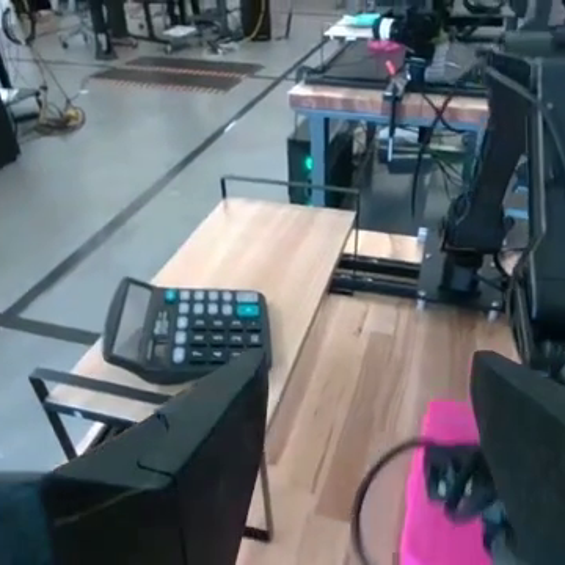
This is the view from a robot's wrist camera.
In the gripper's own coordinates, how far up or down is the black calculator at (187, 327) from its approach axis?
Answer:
down: 14.6 cm
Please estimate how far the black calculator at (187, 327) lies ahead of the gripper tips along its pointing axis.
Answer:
roughly 34.7 cm
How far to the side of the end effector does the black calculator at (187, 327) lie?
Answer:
left: 15.1 cm
